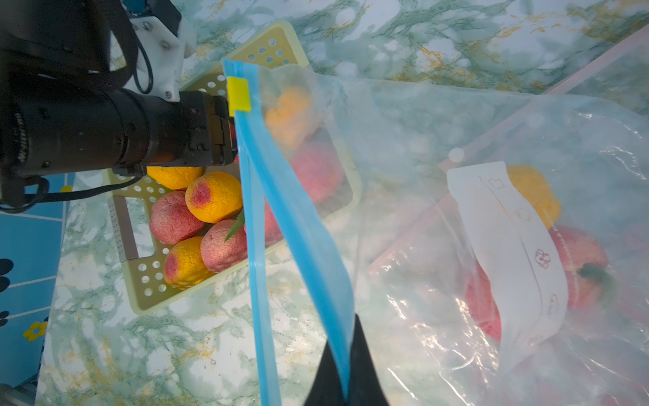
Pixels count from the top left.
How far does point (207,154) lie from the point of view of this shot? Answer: 21.7 centimeters
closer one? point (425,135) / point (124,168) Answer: point (124,168)
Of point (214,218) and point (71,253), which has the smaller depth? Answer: point (214,218)
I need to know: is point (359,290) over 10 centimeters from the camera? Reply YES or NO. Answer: YES
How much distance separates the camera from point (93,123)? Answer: 14.4 centimeters
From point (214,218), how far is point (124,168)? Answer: 12.5 centimeters
